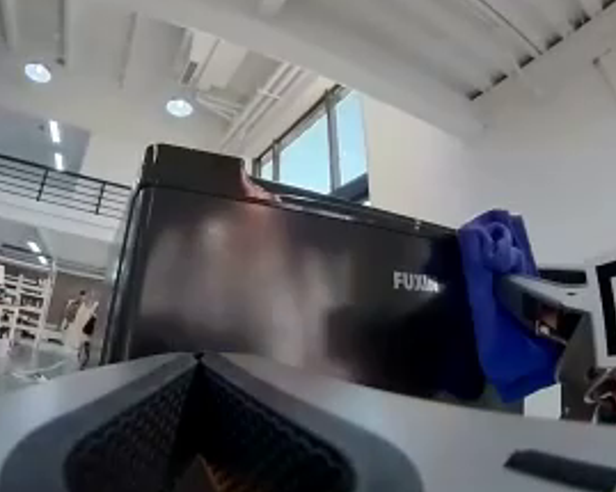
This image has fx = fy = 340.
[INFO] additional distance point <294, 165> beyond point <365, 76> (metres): 3.67
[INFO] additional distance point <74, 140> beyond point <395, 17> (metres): 2.63
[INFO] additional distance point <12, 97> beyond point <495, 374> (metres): 3.40
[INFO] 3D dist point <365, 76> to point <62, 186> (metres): 4.67
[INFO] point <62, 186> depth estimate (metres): 4.33
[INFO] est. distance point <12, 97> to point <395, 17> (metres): 5.44
